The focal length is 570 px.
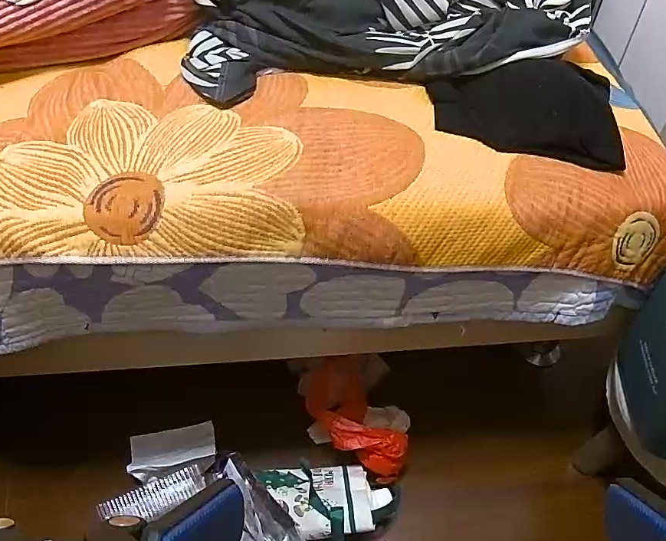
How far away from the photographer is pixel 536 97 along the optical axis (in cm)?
61.6

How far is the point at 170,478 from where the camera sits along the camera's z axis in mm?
728

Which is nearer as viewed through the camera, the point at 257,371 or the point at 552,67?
the point at 552,67

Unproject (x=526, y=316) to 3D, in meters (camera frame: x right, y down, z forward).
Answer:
(0.223, 0.052, 0.634)

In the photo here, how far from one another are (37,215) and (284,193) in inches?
9.59

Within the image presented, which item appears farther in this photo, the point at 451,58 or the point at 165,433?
the point at 165,433

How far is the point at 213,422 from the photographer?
0.803m

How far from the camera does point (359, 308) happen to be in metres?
0.599

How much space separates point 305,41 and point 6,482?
0.738 metres

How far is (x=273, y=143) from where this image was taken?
0.574 meters

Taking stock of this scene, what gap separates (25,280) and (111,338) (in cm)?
12.4

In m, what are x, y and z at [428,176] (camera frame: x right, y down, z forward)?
(0.094, -0.096, 0.568)

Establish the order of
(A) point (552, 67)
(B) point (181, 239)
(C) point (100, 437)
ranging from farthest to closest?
(C) point (100, 437) → (A) point (552, 67) → (B) point (181, 239)

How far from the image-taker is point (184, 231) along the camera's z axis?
51.7cm

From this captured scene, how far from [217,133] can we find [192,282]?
15.8 centimetres

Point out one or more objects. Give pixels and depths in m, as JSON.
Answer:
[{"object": "floor", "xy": [506, 526], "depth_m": 0.717}]

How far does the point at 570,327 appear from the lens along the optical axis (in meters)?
0.693

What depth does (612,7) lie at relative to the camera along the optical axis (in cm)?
121.5
